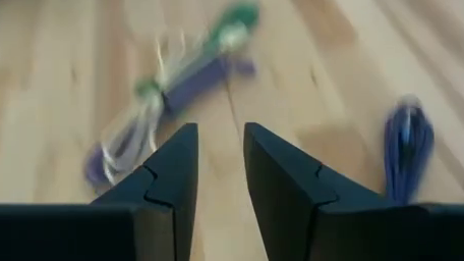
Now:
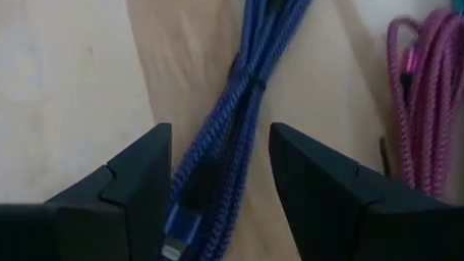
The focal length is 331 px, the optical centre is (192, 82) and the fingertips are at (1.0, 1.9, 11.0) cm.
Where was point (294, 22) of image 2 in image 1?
[420, 175]
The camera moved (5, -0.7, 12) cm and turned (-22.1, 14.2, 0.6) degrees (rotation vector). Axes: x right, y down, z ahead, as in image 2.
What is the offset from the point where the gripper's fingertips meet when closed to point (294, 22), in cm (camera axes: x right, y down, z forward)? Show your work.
Same point in image 1: (420, 175)
Lens distortion: small, but the point shifts too little to triangulate reliably
Estimated depth ≈ 13.8 cm
Right of the camera = (x - centre x) × depth / focal length = (294 - 192) × 13.8 / 331 = 4.3 cm
Down from the camera = (y - centre y) × depth / focal length = (22 - 82) × 13.8 / 331 = -2.5 cm
Offset = (right, down, depth) - fingertips = (4.3, -2.5, 13.8) - (1.0, 1.9, 11.0) = (3.3, -4.4, 2.8) cm
Between the fingers? no
